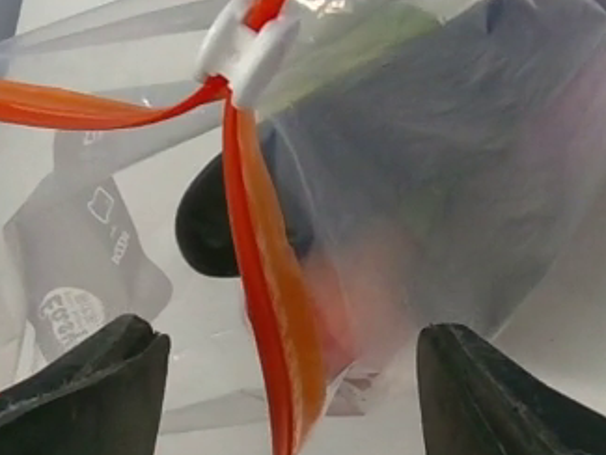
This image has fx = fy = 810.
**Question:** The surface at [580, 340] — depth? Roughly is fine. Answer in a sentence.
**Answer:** From the viewpoint of this photo, the surface at [580, 340] is 31 centimetres away.

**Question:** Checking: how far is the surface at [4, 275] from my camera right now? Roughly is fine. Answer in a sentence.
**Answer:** By my estimate, the surface at [4, 275] is 24 centimetres from the camera.

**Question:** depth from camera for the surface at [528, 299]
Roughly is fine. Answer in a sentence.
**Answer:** By my estimate, the surface at [528, 299] is 33 centimetres from the camera.

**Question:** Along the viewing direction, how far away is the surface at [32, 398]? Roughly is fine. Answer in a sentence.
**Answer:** Measured from the camera, the surface at [32, 398] is 10 centimetres away.

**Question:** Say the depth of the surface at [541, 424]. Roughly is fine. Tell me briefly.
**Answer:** The camera depth at the surface at [541, 424] is 9 centimetres.

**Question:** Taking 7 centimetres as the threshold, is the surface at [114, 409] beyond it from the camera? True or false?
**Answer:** true

